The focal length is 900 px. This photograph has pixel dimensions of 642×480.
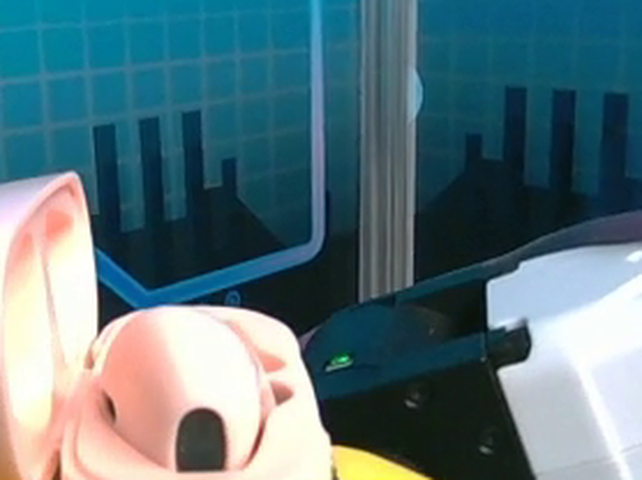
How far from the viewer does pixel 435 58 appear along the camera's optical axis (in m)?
0.842

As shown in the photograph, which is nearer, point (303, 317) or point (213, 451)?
point (213, 451)

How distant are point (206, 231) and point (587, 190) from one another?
12.47 inches

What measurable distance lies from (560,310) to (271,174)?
1.997 ft

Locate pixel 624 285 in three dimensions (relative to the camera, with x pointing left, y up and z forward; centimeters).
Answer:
(-6.3, -0.9, 20.1)

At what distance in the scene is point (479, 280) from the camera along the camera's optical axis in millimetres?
240

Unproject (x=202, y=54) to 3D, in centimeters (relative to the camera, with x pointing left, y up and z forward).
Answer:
(9.6, 15.0, 71.2)

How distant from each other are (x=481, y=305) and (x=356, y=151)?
65.1cm

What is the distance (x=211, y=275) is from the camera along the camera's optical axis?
2.499 feet

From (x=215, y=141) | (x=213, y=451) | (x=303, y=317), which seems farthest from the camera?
(x=303, y=317)

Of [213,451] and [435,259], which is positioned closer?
[213,451]

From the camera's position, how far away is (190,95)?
711 mm

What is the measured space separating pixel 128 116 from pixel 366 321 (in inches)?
18.29

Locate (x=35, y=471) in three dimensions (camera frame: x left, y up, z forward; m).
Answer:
(0.020, -0.016, 0.062)

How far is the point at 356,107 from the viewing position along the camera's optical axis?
34.18 inches

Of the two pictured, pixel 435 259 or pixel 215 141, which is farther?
pixel 435 259

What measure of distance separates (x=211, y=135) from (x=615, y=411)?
0.574 metres

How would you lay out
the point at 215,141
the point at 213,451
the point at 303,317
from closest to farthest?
the point at 213,451
the point at 215,141
the point at 303,317

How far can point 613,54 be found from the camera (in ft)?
2.426

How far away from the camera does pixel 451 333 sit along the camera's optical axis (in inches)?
9.21

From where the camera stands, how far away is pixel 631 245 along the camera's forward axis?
0.721ft

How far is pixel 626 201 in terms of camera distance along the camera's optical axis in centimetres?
76.2

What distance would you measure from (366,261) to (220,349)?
848 millimetres
